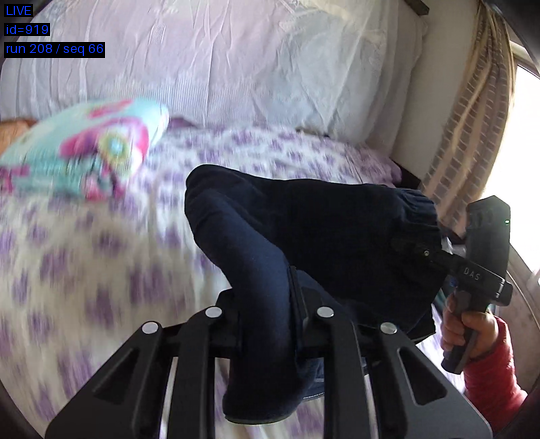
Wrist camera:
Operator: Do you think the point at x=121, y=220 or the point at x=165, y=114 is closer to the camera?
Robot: the point at x=121, y=220
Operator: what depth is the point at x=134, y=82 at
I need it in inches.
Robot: 18.2 in
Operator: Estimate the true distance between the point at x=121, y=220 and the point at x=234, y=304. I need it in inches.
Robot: 11.4 in
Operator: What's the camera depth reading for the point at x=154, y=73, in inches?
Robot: 18.5 in
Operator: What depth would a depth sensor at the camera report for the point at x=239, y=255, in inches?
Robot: 4.0 in
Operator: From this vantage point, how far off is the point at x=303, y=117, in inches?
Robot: 26.6 in
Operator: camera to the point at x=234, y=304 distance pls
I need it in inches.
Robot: 3.5 in
